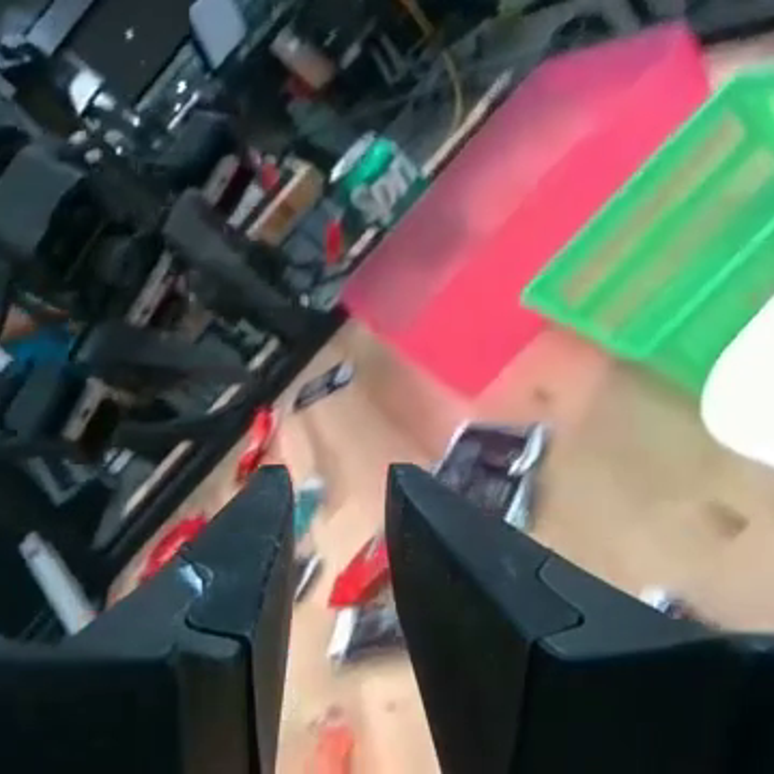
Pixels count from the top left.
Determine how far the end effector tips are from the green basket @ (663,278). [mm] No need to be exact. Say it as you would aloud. three hundred nineteen millimetres
